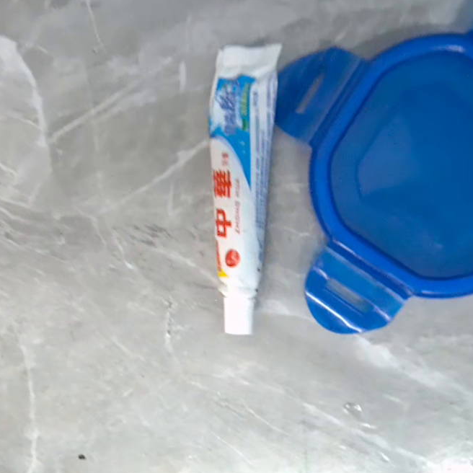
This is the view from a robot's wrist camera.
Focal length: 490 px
Prompt: Measure the straight-line distance from the blue lid at (437, 129) to the tube at (245, 68).
Response: About 2.9 inches

Prompt: is the tube at (245, 68) thinner than 0.4 inches across
Reply YES or NO.
Response: NO

Prompt: Let me know the depth of the tube at (245, 68).
Response: About 7.5 inches

Prompt: How far is the blue lid at (437, 129) from where the picture was taken?
Response: About 6.8 inches

